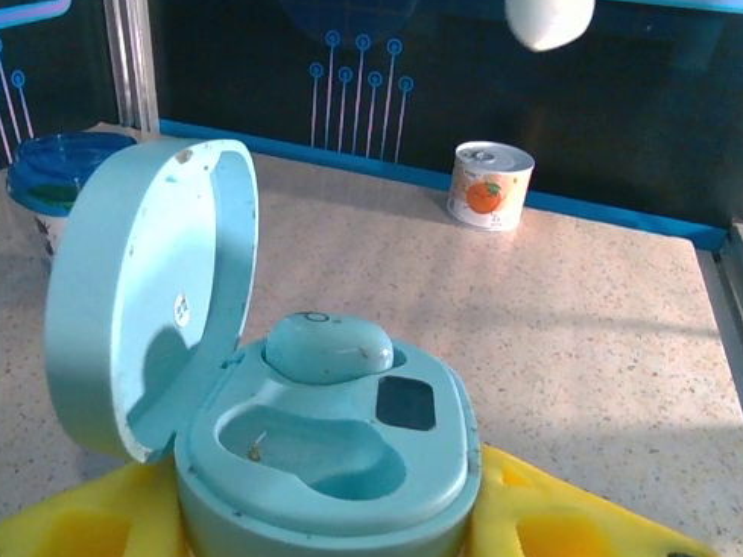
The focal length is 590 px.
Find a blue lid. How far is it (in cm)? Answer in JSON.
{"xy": [148, 301], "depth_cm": 8.3}
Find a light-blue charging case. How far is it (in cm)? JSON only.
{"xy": [148, 381], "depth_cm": 8.3}
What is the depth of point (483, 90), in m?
0.64
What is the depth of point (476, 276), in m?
0.50
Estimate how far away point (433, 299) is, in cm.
47.4
